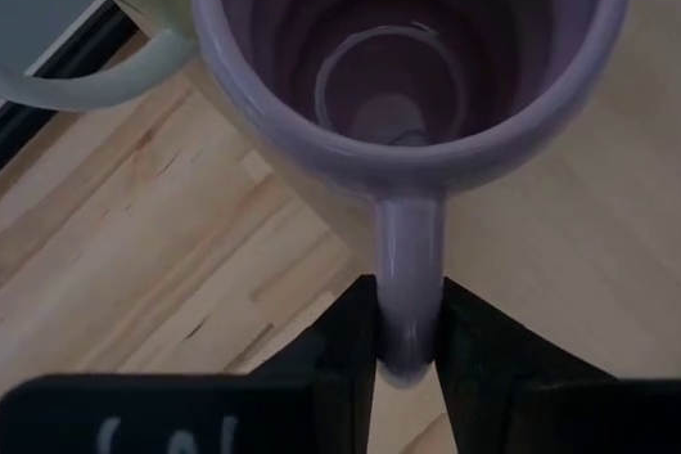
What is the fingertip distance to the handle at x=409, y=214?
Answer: About 3.3 cm.
